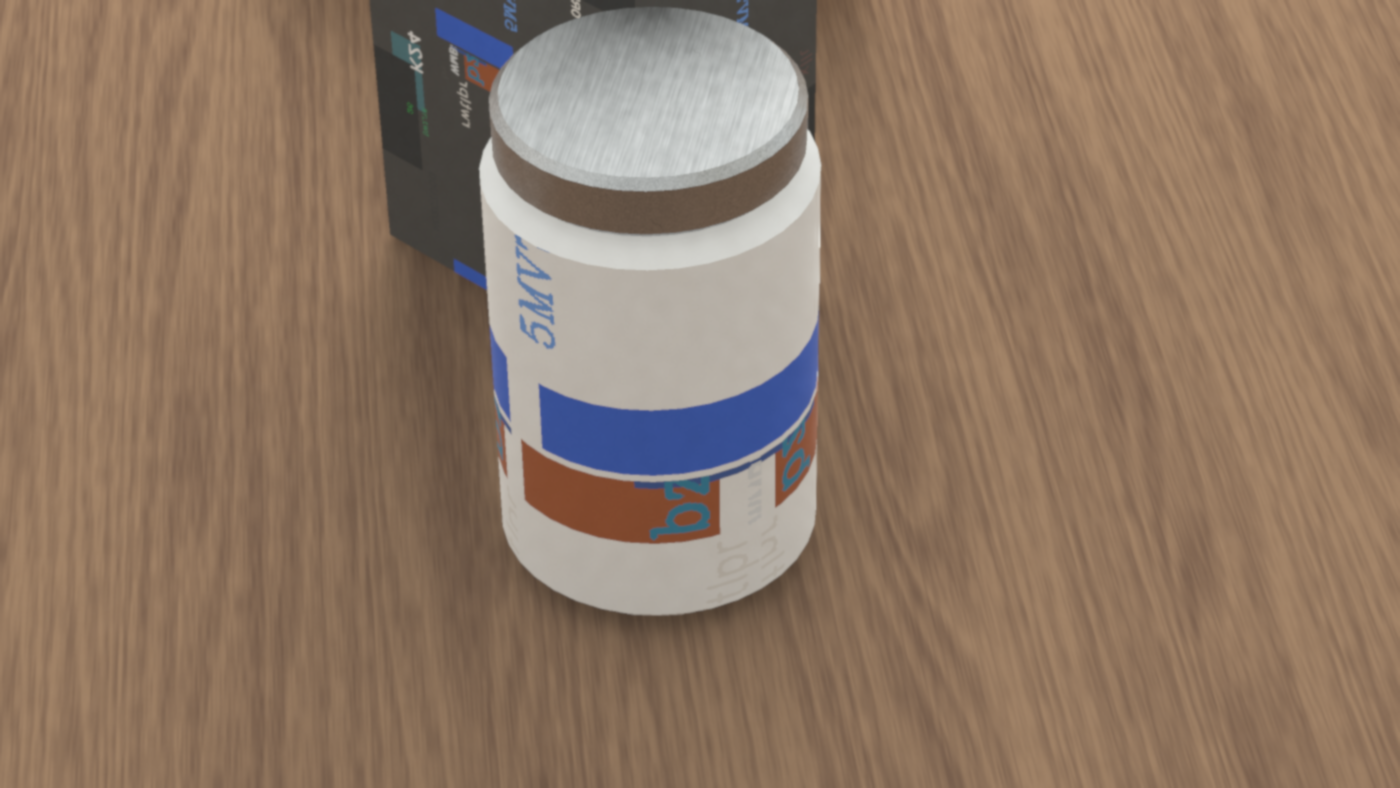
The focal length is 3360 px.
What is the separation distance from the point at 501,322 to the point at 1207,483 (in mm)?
181

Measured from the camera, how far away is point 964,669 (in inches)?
29.50

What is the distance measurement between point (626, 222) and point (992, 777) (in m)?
0.14

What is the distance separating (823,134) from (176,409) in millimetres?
198

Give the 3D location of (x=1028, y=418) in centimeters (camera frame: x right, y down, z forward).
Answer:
(8.0, 0.6, 81.6)

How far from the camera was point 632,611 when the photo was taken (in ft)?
2.48

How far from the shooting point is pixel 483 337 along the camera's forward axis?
0.84 m

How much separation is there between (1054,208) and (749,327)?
193mm

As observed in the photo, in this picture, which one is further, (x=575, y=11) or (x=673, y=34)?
(x=575, y=11)

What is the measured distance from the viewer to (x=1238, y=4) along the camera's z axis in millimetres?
956

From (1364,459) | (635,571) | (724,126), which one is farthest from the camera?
(1364,459)

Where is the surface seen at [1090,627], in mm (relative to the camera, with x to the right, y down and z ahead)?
(88, 53, 759)

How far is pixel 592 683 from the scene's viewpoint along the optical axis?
74.7cm

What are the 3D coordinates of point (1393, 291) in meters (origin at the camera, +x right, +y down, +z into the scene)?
(0.176, -0.026, 0.853)

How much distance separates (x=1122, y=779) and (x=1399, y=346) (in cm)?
16.9

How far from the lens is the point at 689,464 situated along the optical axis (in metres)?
0.73

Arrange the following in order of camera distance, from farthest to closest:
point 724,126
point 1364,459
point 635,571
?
1. point 1364,459
2. point 635,571
3. point 724,126

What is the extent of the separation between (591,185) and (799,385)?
3.11 inches

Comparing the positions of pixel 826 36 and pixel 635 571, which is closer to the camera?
pixel 635 571

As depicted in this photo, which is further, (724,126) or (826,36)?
(826,36)

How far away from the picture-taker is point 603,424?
72.2 centimetres

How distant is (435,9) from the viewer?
812 mm

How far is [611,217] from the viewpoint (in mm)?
689
